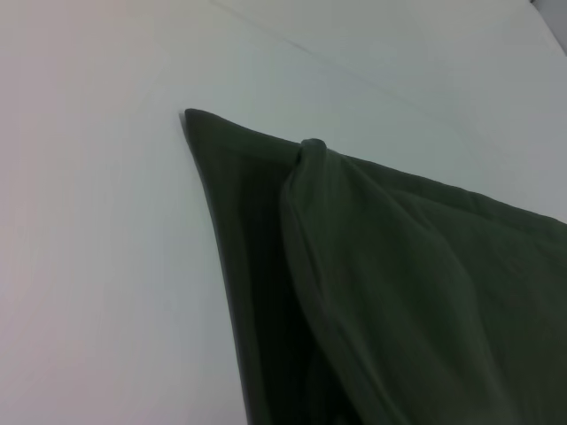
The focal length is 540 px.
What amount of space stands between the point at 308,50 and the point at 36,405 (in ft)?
1.02

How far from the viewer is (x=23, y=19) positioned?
9.70 inches

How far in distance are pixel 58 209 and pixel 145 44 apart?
0.12 meters

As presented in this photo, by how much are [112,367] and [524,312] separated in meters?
0.30

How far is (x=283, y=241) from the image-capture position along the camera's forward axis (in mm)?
266

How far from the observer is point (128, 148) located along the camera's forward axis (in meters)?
0.24

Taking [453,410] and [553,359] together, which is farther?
[553,359]

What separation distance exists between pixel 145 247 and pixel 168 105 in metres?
0.09

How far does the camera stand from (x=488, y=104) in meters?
0.59

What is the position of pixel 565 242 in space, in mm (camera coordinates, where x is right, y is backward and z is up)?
(263, -498, -24)

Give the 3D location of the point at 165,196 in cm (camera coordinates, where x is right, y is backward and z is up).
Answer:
(-5.0, -24.3, 0.9)

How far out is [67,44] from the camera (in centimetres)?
25.5

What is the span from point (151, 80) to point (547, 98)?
0.67 m

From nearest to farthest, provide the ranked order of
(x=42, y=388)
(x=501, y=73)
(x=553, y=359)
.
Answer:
(x=42, y=388) → (x=553, y=359) → (x=501, y=73)

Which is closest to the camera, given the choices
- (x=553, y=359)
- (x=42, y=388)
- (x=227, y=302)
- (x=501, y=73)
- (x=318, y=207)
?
(x=42, y=388)

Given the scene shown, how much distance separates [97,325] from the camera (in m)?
0.19

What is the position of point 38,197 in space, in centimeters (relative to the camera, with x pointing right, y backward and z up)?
(-9.1, -20.7, 0.7)

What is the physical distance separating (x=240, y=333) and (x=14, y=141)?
0.387ft

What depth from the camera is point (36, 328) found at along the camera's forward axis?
18.1 centimetres

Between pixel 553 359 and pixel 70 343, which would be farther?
pixel 553 359

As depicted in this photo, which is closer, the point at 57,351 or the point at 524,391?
the point at 57,351

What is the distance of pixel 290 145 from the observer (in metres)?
0.32

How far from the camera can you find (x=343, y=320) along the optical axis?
25.8 cm
